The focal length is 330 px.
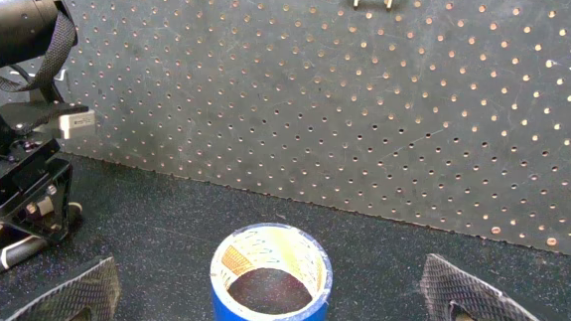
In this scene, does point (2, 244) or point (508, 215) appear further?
point (508, 215)

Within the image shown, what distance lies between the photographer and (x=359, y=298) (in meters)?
0.277

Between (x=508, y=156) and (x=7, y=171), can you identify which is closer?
(x=7, y=171)

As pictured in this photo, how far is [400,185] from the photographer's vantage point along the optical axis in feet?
1.149

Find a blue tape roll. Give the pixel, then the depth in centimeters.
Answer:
(272, 276), 29.1 centimeters

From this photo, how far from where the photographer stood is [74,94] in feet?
1.309

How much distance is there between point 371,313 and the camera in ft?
0.874

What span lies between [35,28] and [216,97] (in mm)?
171

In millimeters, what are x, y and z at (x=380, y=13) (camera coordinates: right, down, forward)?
(84, -130, 291)

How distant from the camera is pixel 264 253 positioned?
289 millimetres

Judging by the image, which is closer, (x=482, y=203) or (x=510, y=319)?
(x=510, y=319)

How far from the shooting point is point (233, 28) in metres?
0.325

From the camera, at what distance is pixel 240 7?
316 millimetres

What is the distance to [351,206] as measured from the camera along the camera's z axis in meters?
0.373

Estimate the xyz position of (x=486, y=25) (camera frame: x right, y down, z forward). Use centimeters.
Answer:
(16.7, -11.3, 27.8)

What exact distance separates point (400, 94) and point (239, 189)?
0.690 ft

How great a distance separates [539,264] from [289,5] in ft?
1.149

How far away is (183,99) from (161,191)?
0.112 metres
